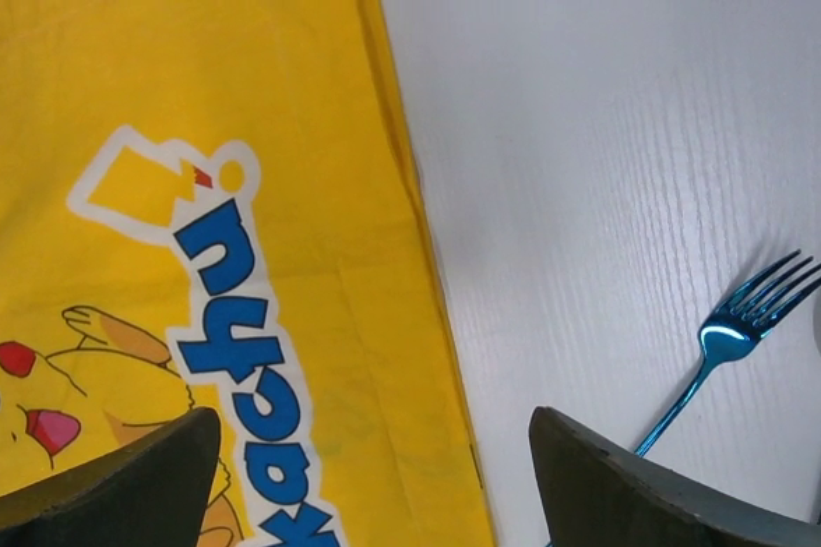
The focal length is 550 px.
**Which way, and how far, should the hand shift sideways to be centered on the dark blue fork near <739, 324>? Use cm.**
About 16.1 cm right, I think.

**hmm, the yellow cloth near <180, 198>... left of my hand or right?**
Left, as far as I can tell.

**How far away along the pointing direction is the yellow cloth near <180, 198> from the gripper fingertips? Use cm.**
That'd be 17.1 cm.

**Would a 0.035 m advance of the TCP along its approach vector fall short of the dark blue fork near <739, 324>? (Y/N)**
Y

